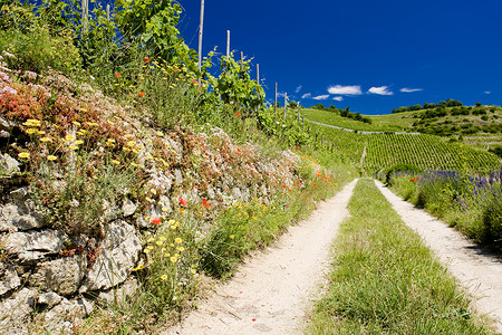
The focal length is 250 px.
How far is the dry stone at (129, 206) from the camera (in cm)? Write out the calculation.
Edges: (126, 198), (126, 217)
Actual span ≈ 19.1 cm
Span in the image = 217 - 198 = 19 px
Distance from the camera = focal length · actual span / span in the image = 250 · 19.1 / 19 = 251.3 cm
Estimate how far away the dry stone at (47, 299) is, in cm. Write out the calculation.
Edges: (37, 296), (60, 302)
Actual span ≈ 17.2 cm
Span in the image = √((60 - 37)² + (302 - 296)²) = 24 px
Distance from the camera = focal length · actual span / span in the image = 250 · 17.2 / 24 = 179.2 cm
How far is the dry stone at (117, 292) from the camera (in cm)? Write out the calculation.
Edges: (98, 301), (138, 283)
Actual span ≈ 39.9 cm
Span in the image = √((138 - 98)² + (301 - 283)²) = 44 px
Distance from the camera = focal length · actual span / span in the image = 250 · 39.9 / 44 = 226.7 cm
